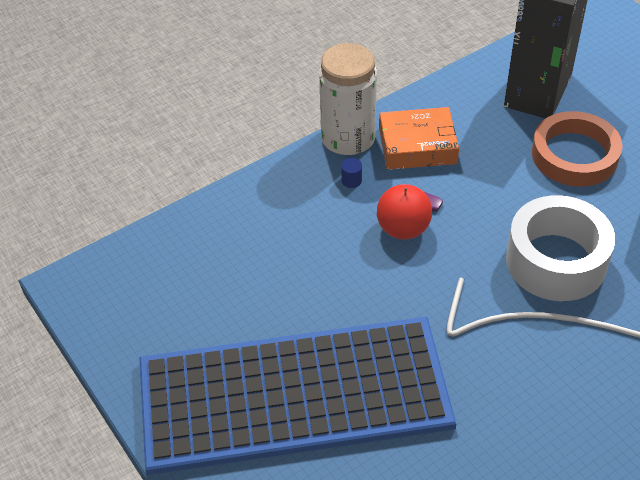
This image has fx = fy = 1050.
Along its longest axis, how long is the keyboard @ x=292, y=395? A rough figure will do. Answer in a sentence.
The physical length of the keyboard @ x=292, y=395 comes to roughly 300 millimeters.
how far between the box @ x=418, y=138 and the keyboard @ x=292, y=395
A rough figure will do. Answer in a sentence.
A string stretched from the box @ x=418, y=138 to the keyboard @ x=292, y=395 would measure 375 millimeters.
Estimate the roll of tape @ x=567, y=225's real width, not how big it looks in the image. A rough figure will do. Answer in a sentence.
Measured across, the roll of tape @ x=567, y=225 comes to 105 millimeters.
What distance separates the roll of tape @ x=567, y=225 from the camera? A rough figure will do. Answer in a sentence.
The scene depth at the roll of tape @ x=567, y=225 is 1167 millimeters.
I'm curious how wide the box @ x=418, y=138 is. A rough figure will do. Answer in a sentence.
The width of the box @ x=418, y=138 is 88 millimeters.
